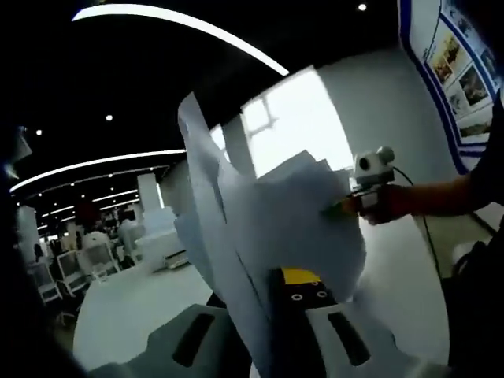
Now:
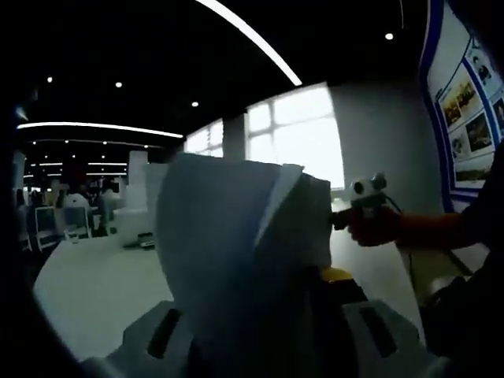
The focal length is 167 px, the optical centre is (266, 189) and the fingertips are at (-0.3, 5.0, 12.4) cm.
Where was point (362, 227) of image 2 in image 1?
[372, 205]
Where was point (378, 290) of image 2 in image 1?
[397, 270]
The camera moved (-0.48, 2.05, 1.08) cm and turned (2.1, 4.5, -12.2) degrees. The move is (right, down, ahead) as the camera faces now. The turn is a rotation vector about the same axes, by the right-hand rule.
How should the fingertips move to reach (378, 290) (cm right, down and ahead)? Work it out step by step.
In image 1: (397, 270)
Lens distortion: too large to triangulate
Estimated depth: about 21.1 cm
Right of the camera: about 20.6 cm
Down from the camera: about 18.6 cm
Offset = (right, down, depth) - fingertips = (20.6, 18.6, 21.1) - (-0.3, 5.0, 12.4) = (20.9, 13.6, 8.7) cm
Between the fingers? no
